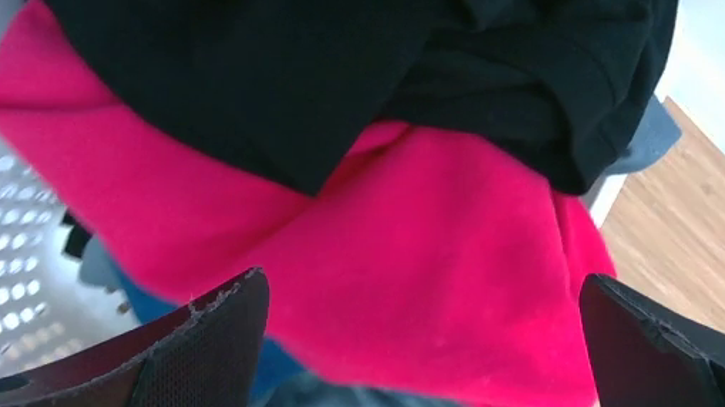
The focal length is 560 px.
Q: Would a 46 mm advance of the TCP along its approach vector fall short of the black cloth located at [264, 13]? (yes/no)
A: yes
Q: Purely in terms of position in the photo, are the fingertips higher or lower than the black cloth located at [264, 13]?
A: lower
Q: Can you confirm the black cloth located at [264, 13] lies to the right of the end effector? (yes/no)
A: no
